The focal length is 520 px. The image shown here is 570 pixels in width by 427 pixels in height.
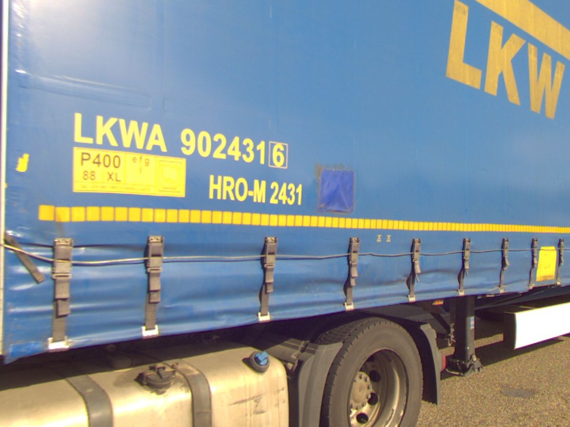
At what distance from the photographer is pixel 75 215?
6.16ft

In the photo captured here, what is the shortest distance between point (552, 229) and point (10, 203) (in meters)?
4.43

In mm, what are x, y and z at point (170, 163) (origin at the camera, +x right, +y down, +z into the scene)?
(-532, -222, 2394)

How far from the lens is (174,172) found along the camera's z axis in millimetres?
2564

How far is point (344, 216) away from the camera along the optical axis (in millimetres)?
2745

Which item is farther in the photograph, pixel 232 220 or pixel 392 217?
pixel 392 217

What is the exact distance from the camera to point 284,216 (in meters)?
2.50

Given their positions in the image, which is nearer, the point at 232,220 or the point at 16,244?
the point at 16,244

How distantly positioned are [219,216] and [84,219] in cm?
80

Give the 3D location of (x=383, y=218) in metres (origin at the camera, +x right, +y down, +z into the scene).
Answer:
(0.57, 0.03, 2.98)

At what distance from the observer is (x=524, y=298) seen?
5517mm

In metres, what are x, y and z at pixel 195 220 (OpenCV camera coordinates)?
(-0.39, 0.03, 2.22)

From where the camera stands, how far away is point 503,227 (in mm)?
4066

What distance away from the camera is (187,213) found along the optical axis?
2.34m

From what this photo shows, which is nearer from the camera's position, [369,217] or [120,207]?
[120,207]

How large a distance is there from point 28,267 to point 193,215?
85 cm

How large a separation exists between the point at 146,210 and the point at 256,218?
517mm

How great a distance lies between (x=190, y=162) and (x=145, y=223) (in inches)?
13.9

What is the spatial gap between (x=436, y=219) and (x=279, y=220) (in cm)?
131

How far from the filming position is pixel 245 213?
2401 mm

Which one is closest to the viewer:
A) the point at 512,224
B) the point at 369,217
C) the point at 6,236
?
the point at 6,236

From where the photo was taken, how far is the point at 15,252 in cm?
177

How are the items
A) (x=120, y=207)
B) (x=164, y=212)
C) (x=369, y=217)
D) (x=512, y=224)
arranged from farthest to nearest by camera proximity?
(x=512, y=224)
(x=369, y=217)
(x=164, y=212)
(x=120, y=207)
